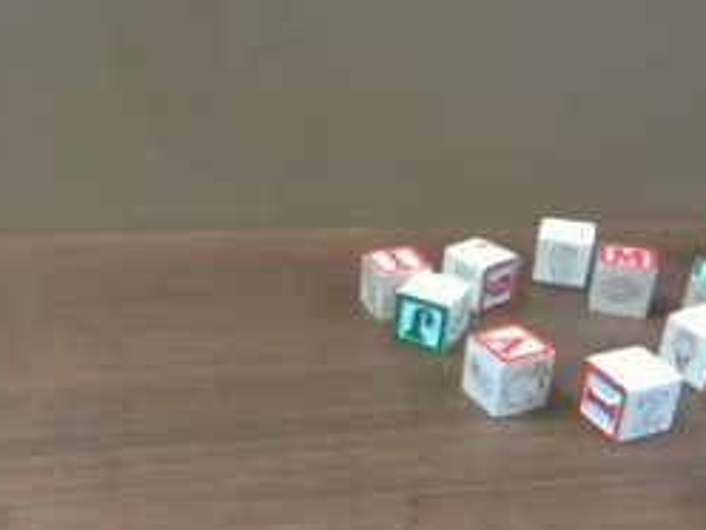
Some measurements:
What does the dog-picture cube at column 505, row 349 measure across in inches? 1.5 in
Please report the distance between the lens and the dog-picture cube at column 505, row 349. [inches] 16.8 in
